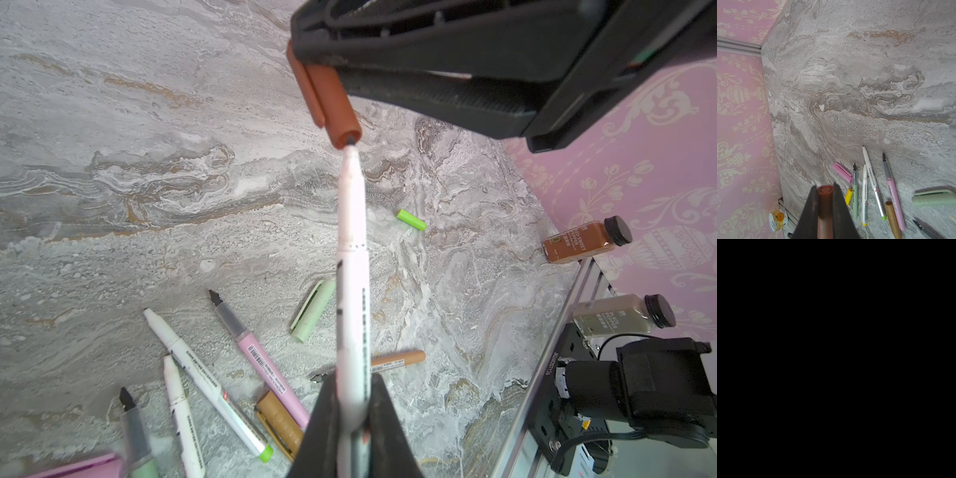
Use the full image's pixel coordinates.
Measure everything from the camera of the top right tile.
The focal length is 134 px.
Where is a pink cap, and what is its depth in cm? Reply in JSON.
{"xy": [842, 172], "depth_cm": 31.3}
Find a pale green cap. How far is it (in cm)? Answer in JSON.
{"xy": [936, 198], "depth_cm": 18.5}
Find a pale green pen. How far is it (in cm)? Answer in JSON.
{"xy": [855, 196], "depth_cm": 29.2}
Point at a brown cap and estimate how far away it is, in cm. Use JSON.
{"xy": [825, 207], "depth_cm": 8.5}
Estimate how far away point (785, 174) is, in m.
0.581
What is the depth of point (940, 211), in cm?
19.0
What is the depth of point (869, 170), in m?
0.258
